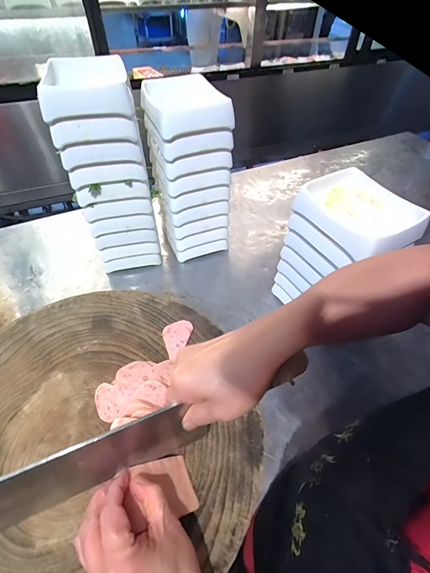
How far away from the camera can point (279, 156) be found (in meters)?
1.190

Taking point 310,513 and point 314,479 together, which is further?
point 314,479

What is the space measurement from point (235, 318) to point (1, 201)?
40.84 inches

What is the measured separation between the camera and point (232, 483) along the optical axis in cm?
32.6

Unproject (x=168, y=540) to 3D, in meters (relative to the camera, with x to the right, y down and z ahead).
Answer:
(-0.039, 0.211, 0.245)

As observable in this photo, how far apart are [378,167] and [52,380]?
1026 mm

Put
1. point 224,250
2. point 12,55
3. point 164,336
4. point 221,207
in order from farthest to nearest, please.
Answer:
point 12,55 > point 224,250 > point 221,207 > point 164,336

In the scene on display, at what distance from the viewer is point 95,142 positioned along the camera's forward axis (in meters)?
0.458

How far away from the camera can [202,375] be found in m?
0.233

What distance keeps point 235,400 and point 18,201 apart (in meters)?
1.218

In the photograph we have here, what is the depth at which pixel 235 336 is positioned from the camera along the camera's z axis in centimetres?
25.1

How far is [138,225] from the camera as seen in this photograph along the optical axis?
58.9 cm

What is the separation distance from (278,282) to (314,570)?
1.456 feet

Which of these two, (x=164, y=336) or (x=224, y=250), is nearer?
(x=164, y=336)

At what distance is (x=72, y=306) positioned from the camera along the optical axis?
467mm

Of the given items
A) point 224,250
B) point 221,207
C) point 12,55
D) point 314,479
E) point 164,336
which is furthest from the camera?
point 12,55

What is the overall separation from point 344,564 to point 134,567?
14.9 centimetres

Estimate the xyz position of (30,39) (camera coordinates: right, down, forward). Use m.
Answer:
(-0.536, -0.719, 0.859)

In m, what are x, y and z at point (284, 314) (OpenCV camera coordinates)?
(0.062, 0.025, 0.263)

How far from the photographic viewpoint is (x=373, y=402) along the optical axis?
19.55 inches

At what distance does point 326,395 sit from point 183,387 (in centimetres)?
36.1

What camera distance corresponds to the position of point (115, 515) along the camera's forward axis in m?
0.245

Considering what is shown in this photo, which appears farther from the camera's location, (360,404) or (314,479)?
(360,404)
